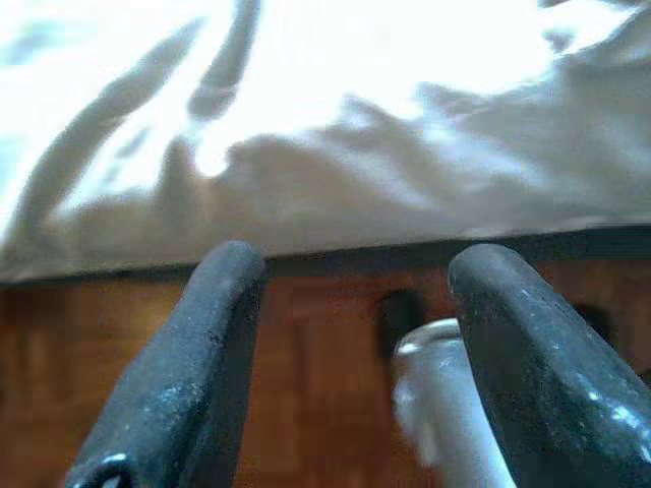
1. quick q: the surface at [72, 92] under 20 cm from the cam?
no
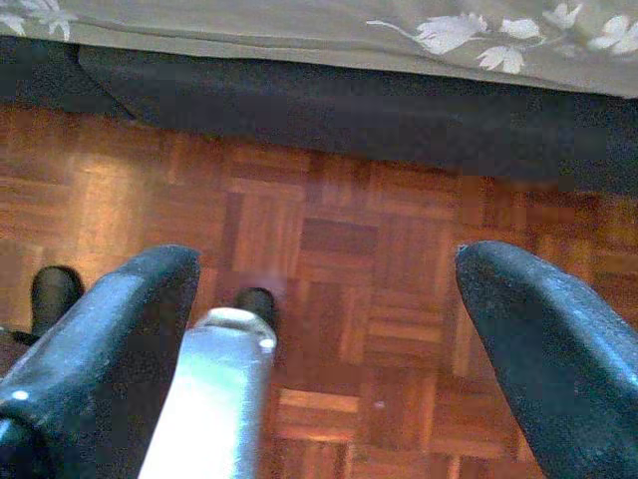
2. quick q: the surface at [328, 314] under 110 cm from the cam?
yes
